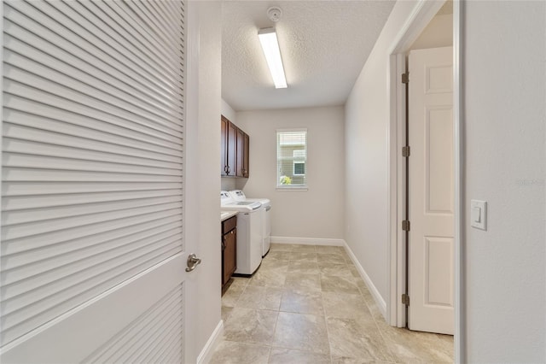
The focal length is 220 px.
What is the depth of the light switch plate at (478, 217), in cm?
89.4
